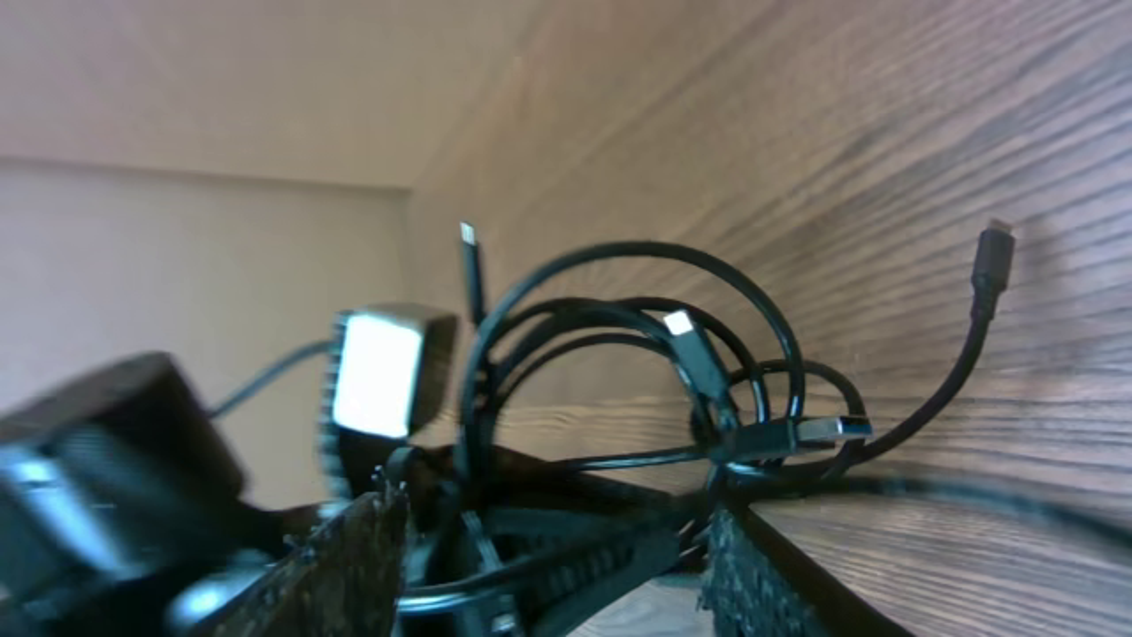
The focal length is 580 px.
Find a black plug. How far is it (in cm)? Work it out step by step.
Position in the image: (996, 239)
Edges: (982, 319), (1001, 222)
Apparent size = √((1001 − 982)² + (319 − 222)²) = 99 px
Physical size ≈ 4.0 cm
Distance = focal length × physical size / apparent size = 580 × 4.0 / 99 = 23.4 cm
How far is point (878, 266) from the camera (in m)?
0.28
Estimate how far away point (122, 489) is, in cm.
17.8
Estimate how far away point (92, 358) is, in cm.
79.3
